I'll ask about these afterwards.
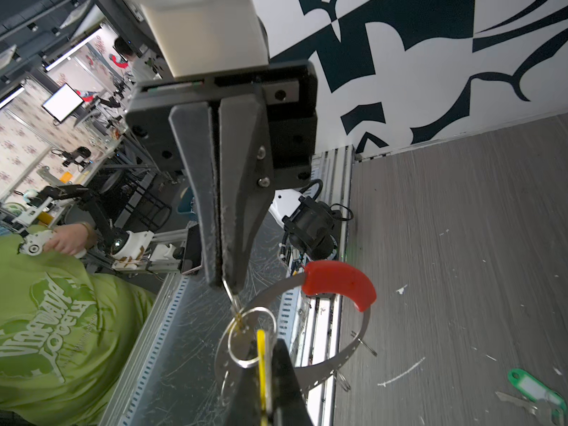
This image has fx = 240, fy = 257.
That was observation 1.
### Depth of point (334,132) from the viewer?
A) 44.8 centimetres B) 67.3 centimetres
B) 67.3 centimetres

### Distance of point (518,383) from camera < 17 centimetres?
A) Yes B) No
B) No

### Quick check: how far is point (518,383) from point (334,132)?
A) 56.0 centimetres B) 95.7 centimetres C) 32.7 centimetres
A) 56.0 centimetres

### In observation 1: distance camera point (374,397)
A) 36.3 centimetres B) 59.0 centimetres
A) 36.3 centimetres

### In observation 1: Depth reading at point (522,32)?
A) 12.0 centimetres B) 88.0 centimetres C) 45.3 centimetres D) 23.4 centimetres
C) 45.3 centimetres

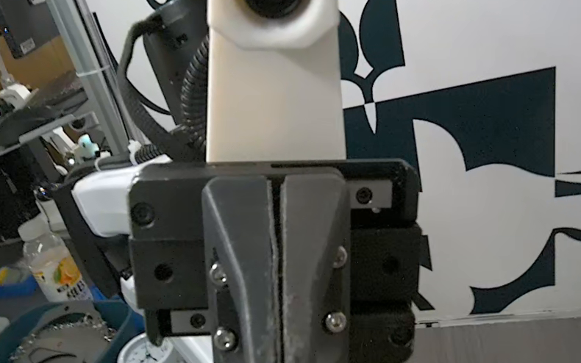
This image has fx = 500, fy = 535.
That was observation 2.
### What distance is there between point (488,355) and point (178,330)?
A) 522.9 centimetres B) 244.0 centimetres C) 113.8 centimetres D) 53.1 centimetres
D) 53.1 centimetres

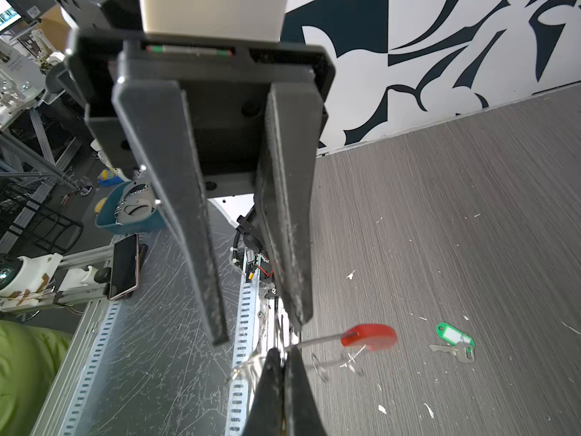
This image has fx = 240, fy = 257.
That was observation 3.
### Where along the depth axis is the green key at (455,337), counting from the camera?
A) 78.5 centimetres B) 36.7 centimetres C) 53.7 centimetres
B) 36.7 centimetres

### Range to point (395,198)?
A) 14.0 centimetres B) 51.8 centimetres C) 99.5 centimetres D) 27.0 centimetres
B) 51.8 centimetres

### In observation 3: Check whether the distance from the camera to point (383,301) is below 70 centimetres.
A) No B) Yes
B) Yes

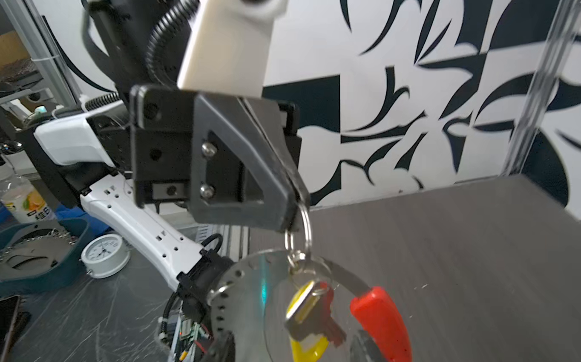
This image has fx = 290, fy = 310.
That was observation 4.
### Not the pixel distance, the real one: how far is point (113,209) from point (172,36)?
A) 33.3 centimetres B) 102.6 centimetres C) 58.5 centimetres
A) 33.3 centimetres

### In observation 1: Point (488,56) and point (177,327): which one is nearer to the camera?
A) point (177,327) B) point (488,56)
B) point (488,56)

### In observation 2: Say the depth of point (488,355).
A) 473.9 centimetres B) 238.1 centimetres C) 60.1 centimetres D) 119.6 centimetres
C) 60.1 centimetres

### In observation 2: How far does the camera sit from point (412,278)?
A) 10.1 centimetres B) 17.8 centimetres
B) 17.8 centimetres

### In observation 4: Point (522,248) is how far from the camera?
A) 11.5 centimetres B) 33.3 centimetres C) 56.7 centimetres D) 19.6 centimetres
C) 56.7 centimetres

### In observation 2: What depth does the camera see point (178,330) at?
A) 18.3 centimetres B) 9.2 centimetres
A) 18.3 centimetres

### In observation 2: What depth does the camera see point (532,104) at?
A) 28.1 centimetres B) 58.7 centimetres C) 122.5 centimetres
B) 58.7 centimetres

